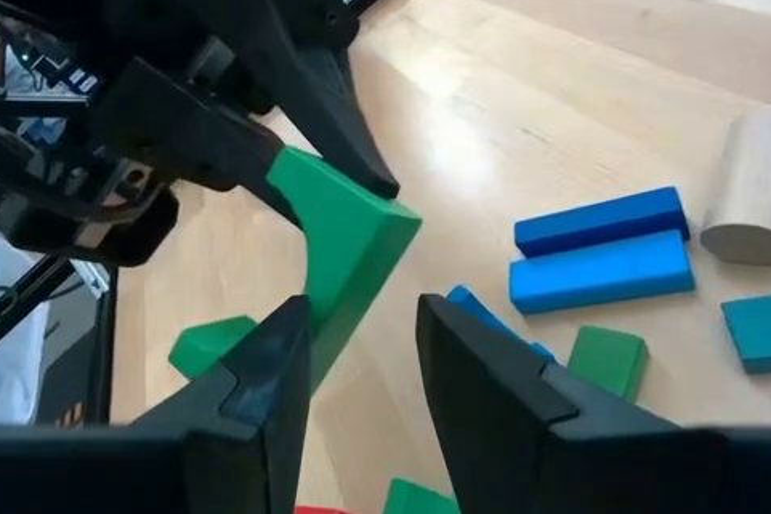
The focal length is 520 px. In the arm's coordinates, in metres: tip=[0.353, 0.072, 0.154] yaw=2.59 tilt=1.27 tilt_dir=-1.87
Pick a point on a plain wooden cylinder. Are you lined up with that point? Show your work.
Plain wooden cylinder: pixel (757, 184)
Going straight down, the gripper lands at: (371, 321)
Offset right in the image ~ 0.102 m
Offset up in the image ~ 0.093 m
Image right, in the arm's axes = (cos(yaw), sin(yaw)) = (cos(2.59), sin(2.59)) = (-0.852, 0.524)
Image up, in the arm's axes = (-sin(yaw), cos(yaw)) = (-0.524, -0.852)
Move = offset right * image right + offset up * image up = 0.102 * (-0.852, 0.524) + 0.093 * (-0.524, -0.852) = (-0.136, -0.026) m
New position = tip + move = (0.353, 0.072) + (-0.136, -0.026) = (0.217, 0.046) m
Distance to move = sqrt((-0.136)**2 + (-0.026)**2) = 0.138 m
Lined up (within 0.02 m)? 0.138 >= 0.02, so no
